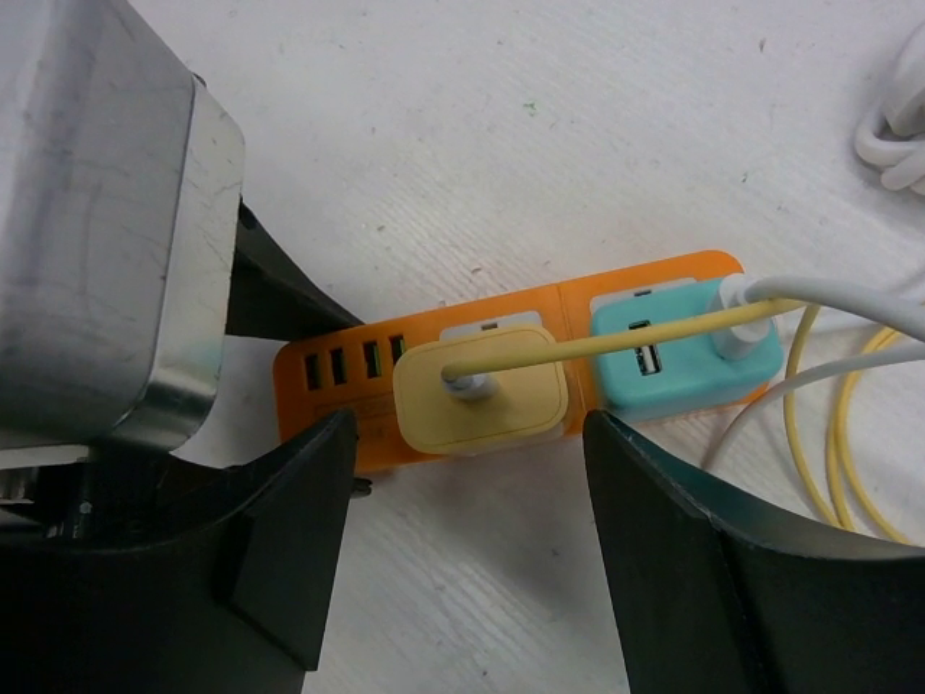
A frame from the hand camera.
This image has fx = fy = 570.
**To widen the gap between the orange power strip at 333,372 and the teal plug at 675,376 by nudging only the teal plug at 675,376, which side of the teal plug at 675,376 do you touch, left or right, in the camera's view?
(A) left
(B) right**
(A)

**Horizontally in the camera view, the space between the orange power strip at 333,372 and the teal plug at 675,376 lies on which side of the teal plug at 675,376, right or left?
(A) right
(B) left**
(B)

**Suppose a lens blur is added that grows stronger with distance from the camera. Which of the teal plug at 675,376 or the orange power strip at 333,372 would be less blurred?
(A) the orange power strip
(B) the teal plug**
(B)

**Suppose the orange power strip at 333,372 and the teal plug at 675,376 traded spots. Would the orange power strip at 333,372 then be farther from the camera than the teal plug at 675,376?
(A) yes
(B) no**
(B)

